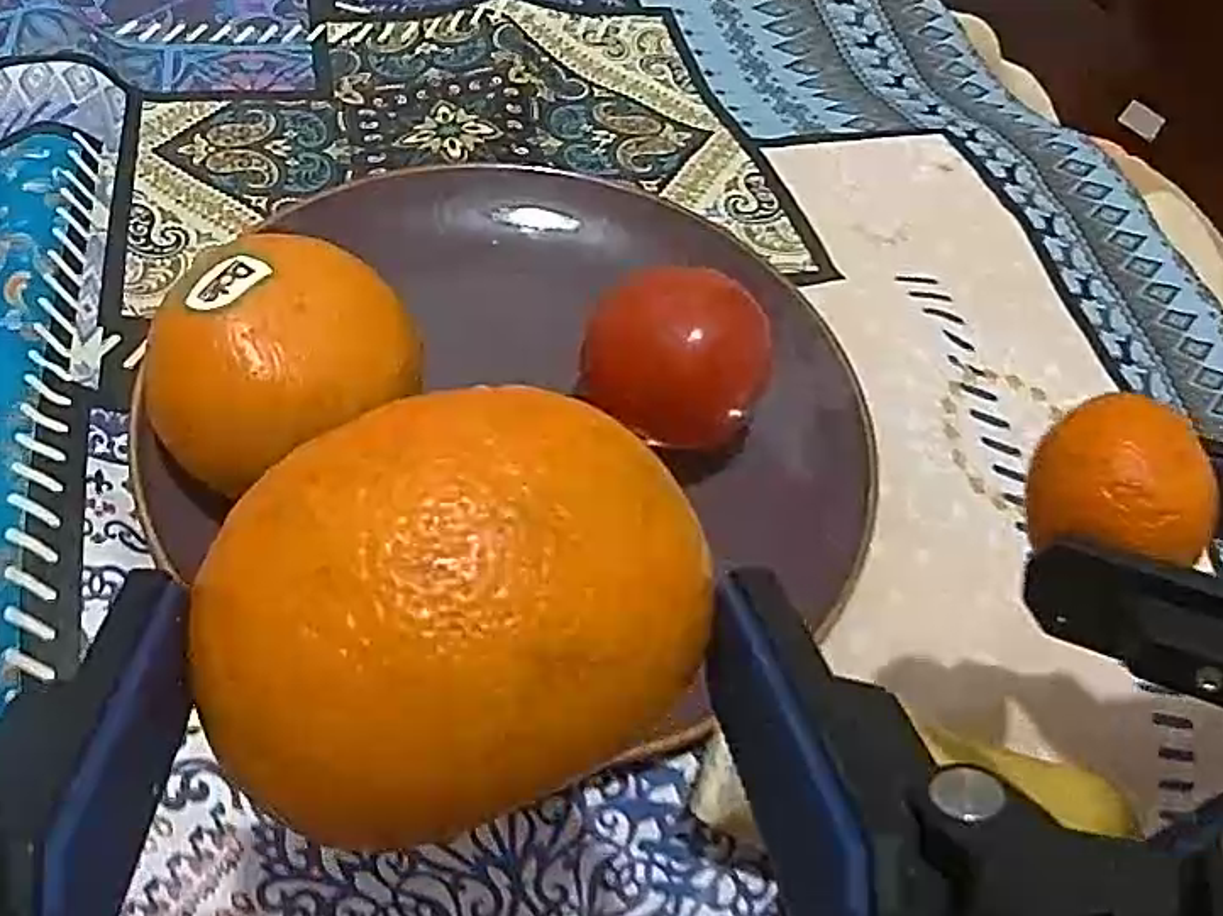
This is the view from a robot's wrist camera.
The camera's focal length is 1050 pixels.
With one ping from a sonar on the camera, would it pick up the echo off the shiny tomato located at 675,356 after the one off the big orange located at 449,601?

yes

From the camera's view, can you rule out the shiny tomato located at 675,356 being to the right of the big orange located at 449,601?

no

Suppose a straight sweep across the picture passes the big orange located at 449,601 and then the shiny tomato located at 675,356. Does it end on the right or left side?

right

If you slide a sheet of paper up over the printed photo from its bottom edge, which of the shiny tomato located at 675,356 or the big orange located at 449,601 gets hidden first?

the big orange

